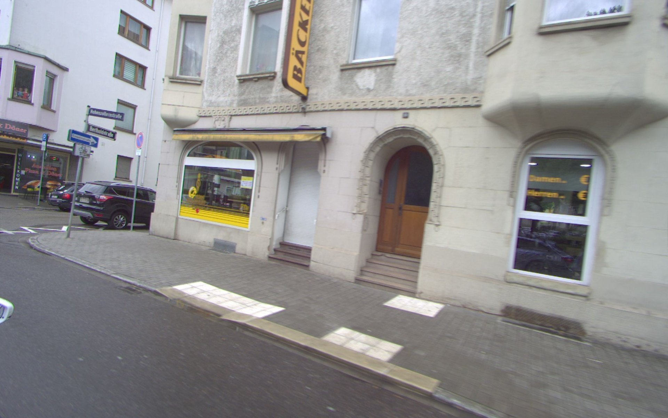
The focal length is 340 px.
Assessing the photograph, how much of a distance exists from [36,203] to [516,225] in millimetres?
23651

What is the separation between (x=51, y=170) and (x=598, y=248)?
1017 inches

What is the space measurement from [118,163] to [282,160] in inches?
819

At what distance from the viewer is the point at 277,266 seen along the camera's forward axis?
810 cm

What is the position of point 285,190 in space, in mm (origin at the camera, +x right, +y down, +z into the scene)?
(-1311, -699, 9008)

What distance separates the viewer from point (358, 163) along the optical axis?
753 cm

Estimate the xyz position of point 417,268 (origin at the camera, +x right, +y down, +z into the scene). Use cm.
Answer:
(178, 105, 743)

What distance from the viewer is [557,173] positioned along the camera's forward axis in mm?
9715

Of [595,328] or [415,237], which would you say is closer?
[595,328]

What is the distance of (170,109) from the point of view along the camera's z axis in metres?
10.3

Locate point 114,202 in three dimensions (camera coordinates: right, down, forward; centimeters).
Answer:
(-809, -55, 1256)

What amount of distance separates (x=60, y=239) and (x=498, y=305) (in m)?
10.6

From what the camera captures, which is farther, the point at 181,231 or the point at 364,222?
the point at 181,231

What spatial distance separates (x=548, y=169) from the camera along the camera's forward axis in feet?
32.0

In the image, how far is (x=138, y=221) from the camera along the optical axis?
13.5 metres

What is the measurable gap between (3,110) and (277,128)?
18.7 meters

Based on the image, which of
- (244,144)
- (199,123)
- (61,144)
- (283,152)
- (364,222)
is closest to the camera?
(364,222)

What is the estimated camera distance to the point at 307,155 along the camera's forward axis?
8962 mm

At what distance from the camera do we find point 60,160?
24161 mm

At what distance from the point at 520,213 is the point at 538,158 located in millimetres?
958

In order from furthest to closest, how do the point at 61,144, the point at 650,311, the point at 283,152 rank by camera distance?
the point at 61,144
the point at 283,152
the point at 650,311

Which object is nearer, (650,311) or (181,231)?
(650,311)

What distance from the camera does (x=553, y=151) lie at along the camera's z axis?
234 inches
